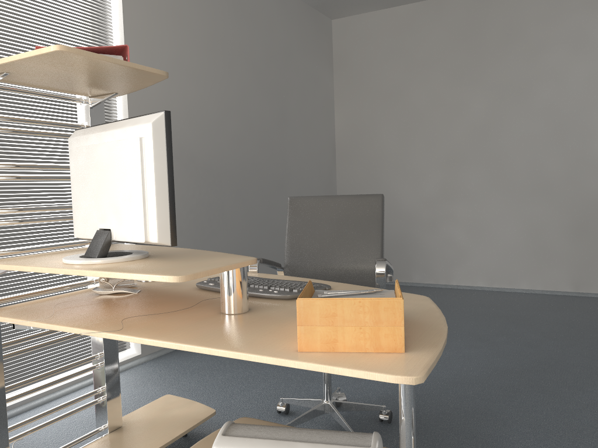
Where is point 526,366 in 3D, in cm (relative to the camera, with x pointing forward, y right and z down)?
(304, 133, 84)

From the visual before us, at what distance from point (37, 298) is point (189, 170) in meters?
1.40

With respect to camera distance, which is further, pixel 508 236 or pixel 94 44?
pixel 508 236

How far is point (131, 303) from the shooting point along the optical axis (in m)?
1.66

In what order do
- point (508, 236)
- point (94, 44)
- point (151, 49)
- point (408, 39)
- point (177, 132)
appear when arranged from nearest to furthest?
point (94, 44) < point (151, 49) < point (177, 132) < point (508, 236) < point (408, 39)

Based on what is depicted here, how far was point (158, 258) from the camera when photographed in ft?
5.06

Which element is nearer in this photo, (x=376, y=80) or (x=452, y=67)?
(x=452, y=67)

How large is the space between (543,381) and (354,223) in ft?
4.56

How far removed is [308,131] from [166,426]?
149 inches

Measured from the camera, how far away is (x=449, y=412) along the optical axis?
2.46 metres

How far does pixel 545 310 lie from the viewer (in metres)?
4.36

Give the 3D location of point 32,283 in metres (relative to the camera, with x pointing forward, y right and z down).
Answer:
(2.77, -1.43, 0.32)

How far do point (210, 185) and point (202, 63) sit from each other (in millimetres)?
910

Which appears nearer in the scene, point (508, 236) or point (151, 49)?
point (151, 49)

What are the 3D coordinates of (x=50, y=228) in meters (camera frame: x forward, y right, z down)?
(2.86, -1.37, 0.02)

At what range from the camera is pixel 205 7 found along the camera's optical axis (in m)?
3.92

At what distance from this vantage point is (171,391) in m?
2.84

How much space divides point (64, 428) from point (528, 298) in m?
4.01

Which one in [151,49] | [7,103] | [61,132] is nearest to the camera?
[7,103]

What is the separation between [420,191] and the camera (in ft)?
18.1

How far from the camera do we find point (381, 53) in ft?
18.4

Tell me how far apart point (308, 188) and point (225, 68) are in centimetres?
167

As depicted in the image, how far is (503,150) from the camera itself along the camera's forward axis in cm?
510
